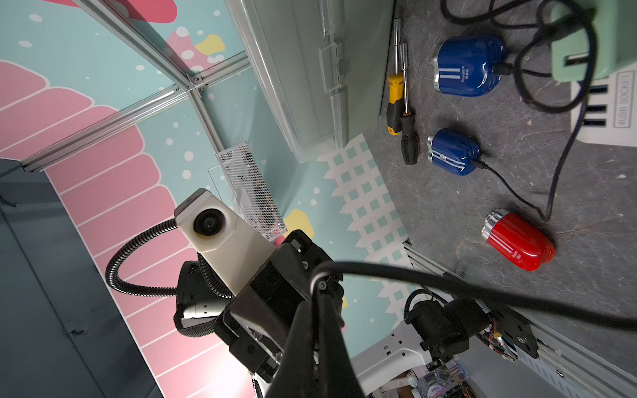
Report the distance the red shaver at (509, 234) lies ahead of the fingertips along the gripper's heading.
Something like 16.3 cm.

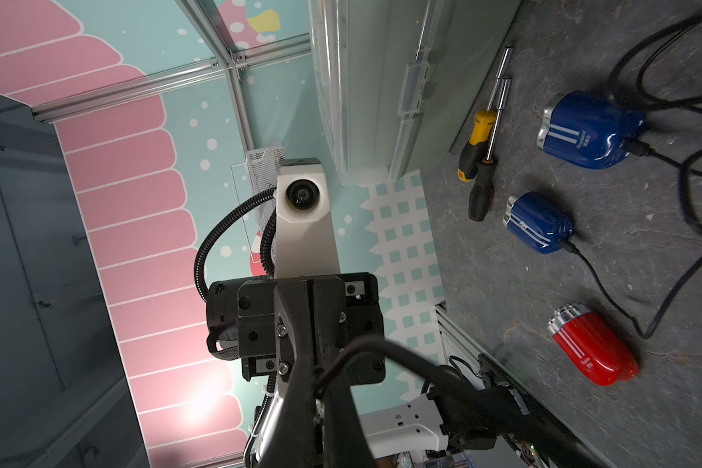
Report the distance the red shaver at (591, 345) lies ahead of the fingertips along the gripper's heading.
Something like 13.2 cm.

